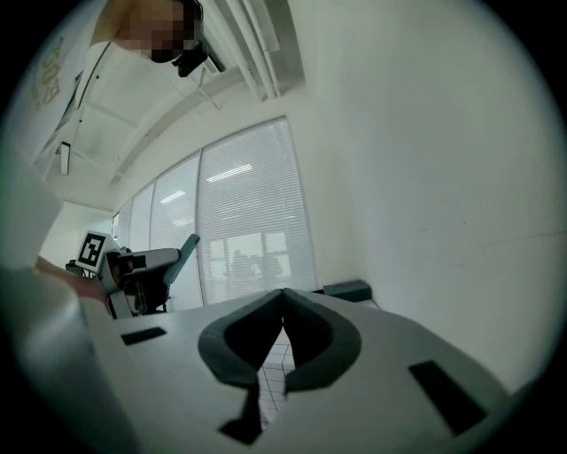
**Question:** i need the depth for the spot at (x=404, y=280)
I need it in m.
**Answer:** ~0.309 m

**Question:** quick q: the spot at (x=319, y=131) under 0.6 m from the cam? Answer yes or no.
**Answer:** no

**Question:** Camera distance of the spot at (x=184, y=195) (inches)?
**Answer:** ~50.6 in

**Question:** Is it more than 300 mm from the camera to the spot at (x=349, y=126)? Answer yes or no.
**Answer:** yes

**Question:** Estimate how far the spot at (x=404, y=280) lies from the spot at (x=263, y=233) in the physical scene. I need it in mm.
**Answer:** ~888 mm

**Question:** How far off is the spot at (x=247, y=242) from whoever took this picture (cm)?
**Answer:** ~103.8 cm

